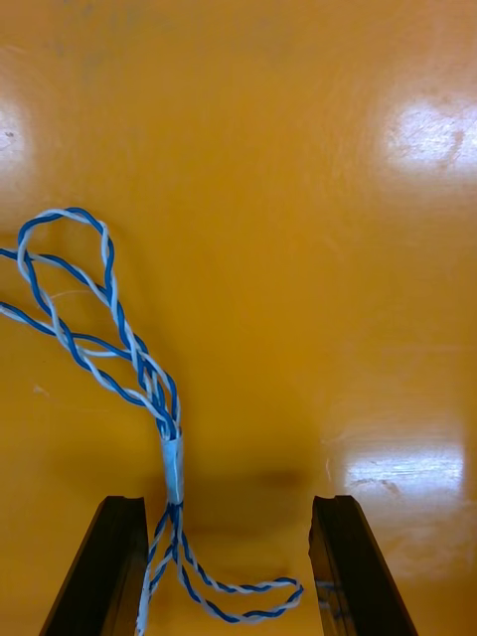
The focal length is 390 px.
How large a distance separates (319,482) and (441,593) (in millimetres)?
66

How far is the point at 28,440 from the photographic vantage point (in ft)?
0.337

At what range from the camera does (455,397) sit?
10.6 cm

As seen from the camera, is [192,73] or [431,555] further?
[431,555]

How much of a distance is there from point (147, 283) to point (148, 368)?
0.070 feet

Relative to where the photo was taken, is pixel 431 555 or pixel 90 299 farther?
pixel 431 555

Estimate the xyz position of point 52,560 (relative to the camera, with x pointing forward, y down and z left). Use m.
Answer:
(0.116, 0.073, 0.053)

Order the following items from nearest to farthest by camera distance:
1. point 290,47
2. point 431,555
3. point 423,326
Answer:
point 290,47 < point 423,326 < point 431,555

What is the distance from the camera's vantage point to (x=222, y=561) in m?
0.119

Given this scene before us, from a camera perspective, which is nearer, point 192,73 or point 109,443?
point 192,73

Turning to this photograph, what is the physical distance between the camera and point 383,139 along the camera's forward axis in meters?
0.085

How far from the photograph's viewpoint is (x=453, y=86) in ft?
0.272

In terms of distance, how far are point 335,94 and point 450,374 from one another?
0.247ft

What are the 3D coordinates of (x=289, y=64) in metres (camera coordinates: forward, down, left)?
(0.080, -0.052, -0.012)

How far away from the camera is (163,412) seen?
10.0 centimetres

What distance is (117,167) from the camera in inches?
3.29

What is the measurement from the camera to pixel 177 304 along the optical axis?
0.094 m

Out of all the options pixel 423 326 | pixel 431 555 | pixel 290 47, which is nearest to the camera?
pixel 290 47

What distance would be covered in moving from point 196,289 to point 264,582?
3.84 inches

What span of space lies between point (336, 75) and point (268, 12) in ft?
0.059

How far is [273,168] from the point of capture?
8.6cm

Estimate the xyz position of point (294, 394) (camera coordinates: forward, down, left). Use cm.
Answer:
(10.3, 2.0, -1.7)

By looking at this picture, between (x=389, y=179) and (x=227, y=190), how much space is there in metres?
0.037
